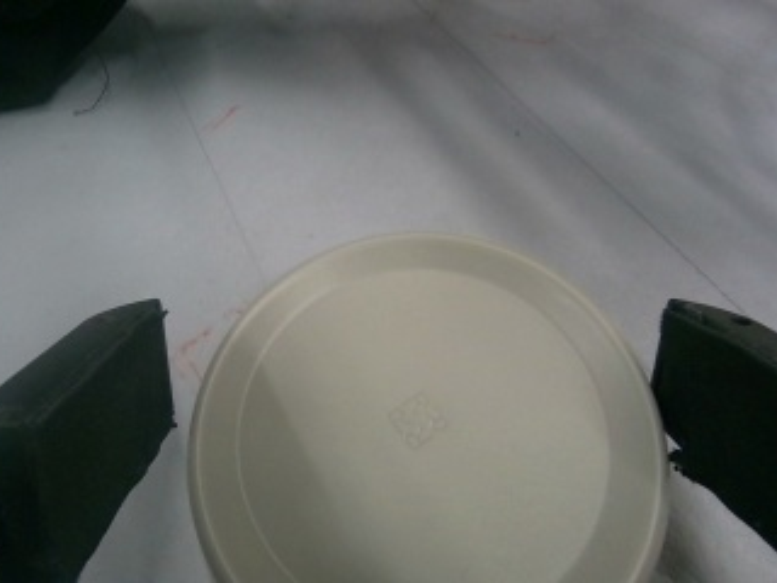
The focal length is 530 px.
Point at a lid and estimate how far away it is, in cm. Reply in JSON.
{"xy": [428, 445], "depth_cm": 8.9}
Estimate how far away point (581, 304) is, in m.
0.098
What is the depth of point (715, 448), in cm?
7.4
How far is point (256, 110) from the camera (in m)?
0.170
